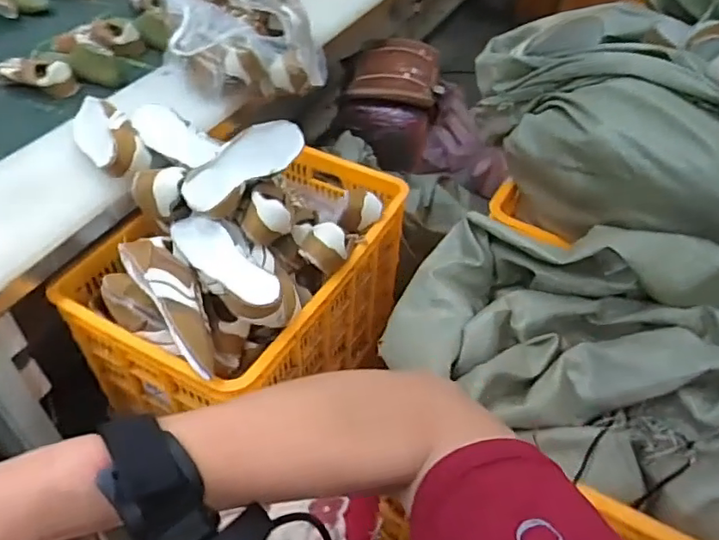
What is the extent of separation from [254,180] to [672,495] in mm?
748

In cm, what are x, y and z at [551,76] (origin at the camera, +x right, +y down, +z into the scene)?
(30.8, -31.1, 92.1)

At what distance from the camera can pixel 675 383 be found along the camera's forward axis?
0.681m

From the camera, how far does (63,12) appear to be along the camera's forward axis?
1612 millimetres

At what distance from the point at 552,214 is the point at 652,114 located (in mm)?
226

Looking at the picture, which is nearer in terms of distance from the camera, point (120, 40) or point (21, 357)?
point (21, 357)

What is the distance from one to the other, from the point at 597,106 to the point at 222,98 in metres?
0.720

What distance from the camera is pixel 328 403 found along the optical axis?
275 millimetres

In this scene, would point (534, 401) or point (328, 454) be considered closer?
point (328, 454)

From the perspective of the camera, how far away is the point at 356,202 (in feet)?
3.567

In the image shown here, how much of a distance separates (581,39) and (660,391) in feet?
1.756

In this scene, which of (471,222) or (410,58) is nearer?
(471,222)

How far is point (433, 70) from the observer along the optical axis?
1.711m

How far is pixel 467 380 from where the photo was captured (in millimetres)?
695

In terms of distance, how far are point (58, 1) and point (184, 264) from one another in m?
1.220

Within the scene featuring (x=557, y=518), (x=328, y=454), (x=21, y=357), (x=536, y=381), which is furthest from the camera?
(x=21, y=357)

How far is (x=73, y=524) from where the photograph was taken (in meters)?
0.231

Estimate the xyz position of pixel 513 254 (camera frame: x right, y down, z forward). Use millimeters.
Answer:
(211, -22, 791)

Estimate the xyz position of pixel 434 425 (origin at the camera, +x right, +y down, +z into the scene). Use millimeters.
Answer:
(39, 81, 300)

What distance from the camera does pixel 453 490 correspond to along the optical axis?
0.255 m

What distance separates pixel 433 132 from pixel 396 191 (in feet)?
4.276

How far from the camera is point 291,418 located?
0.270 m

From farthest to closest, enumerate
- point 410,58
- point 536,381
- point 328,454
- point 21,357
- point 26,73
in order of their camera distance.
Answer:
point 410,58 > point 26,73 > point 21,357 > point 536,381 > point 328,454
